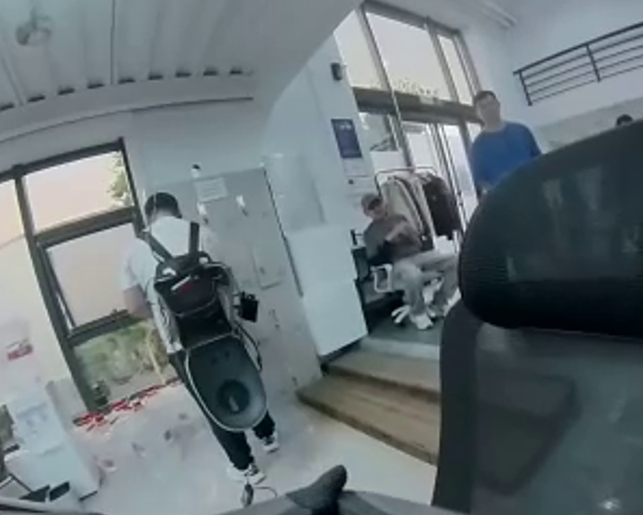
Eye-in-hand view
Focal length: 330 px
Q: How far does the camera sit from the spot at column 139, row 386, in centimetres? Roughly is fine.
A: Its depth is about 257 centimetres.
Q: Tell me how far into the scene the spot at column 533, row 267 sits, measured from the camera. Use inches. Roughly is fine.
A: The camera is 10 inches from the spot at column 533, row 267.
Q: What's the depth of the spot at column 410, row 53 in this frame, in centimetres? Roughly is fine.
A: Maybe 485 centimetres.
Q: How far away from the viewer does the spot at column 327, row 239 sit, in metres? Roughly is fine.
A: That's 2.81 metres.
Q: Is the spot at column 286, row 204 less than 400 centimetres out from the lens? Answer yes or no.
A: yes
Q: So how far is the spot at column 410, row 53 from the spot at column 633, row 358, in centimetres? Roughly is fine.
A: ~581 centimetres
